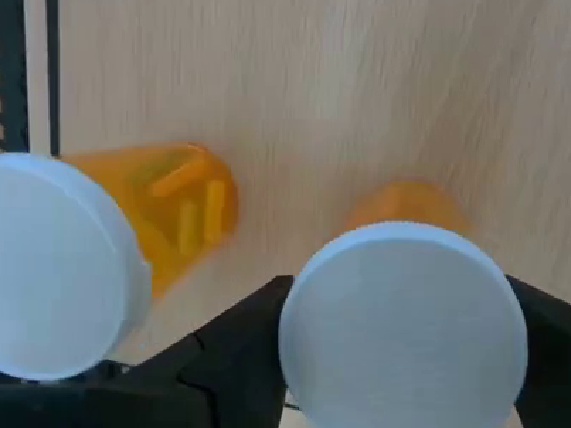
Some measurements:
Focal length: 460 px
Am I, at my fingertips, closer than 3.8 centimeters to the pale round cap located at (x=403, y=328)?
yes
